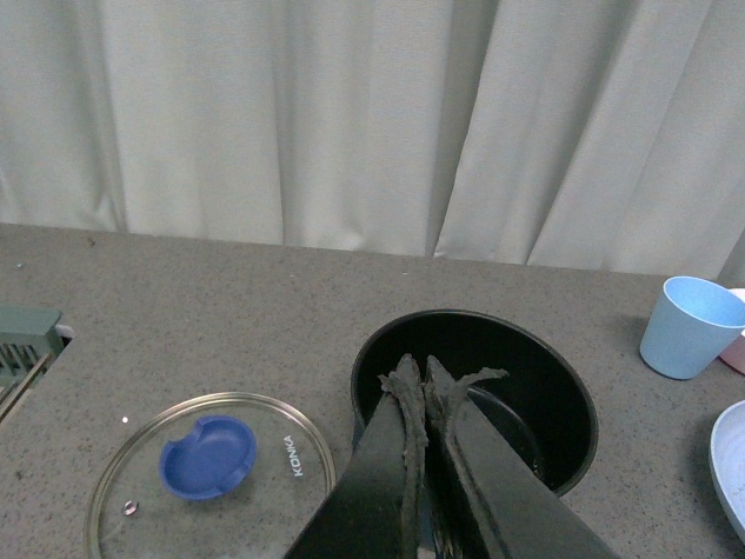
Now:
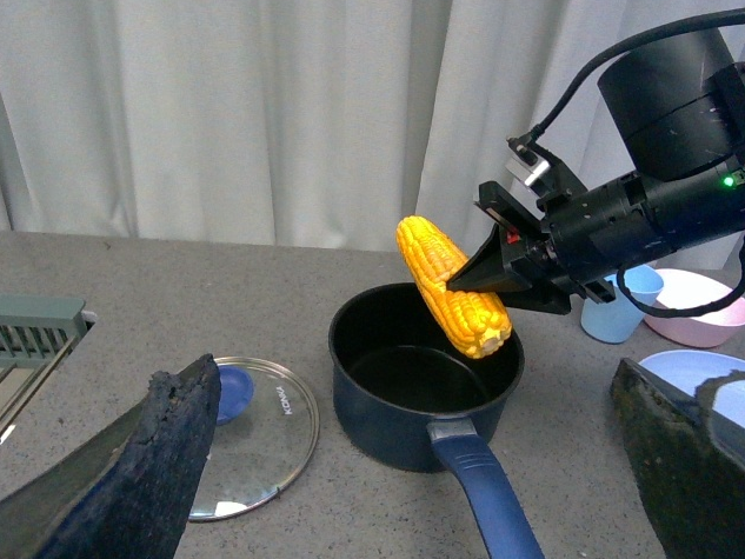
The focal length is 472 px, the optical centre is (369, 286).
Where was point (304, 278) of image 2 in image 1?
[316, 287]
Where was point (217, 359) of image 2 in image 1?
[212, 395]
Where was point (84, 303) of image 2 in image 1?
[59, 315]
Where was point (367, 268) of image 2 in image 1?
[389, 277]
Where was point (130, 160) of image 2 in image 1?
[116, 144]
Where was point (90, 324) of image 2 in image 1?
[66, 340]
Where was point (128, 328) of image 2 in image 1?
[110, 349]
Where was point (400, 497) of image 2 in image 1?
out of view
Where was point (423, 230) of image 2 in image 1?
moved
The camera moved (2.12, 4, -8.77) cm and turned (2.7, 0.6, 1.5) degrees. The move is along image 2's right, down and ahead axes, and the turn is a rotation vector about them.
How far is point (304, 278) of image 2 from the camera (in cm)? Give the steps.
In image 1: (316, 287)
Lens distortion: small
With the camera's turn undone = (316, 287) rotated by (-2.7, -0.6, -1.5) degrees = (311, 311)
Parallax in y = 311 - 278 = 33 px
Pixels from centre = 311 - 286 = 25 px
Depth = (focal length * move down - pixels from centre * move ahead) / parallax = (472 * 4 - 25 * (-8.77)) / 33 = (1888 - (-219.25)) / 33 = 2107.25 / 33 = 63.9 cm
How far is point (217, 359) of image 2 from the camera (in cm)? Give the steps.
In image 1: (212, 395)
Lens distortion: small
With the camera's turn undone = (212, 395) rotated by (-2.7, -0.6, -1.5) degrees = (208, 423)
Parallax in y = 423 - 359 = 64 px
Pixels from centre = 423 - 286 = 137 px
Depth = (focal length * move down - pixels from centre * move ahead) / parallax = (472 * 4 - 137 * (-8.77)) / 64 = (1888 - (-1201.49)) / 64 = 3089.49 / 64 = 48.3 cm
